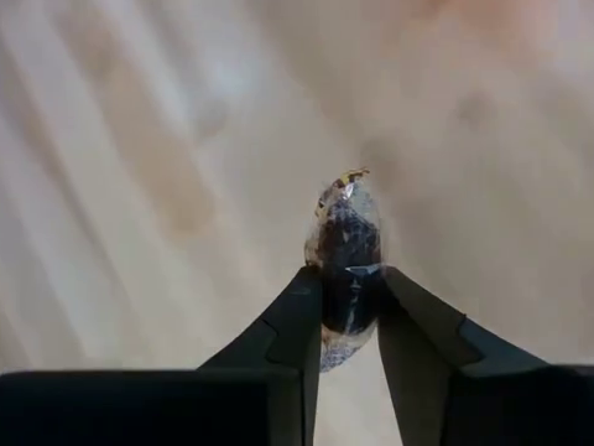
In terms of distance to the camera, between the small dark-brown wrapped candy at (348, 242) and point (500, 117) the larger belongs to point (500, 117).
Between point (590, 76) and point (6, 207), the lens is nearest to point (590, 76).
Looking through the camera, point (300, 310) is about 0.078 metres away.
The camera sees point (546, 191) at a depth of 0.221 metres.
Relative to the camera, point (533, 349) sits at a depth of 0.214 metres.
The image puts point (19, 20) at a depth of 0.328 metres.
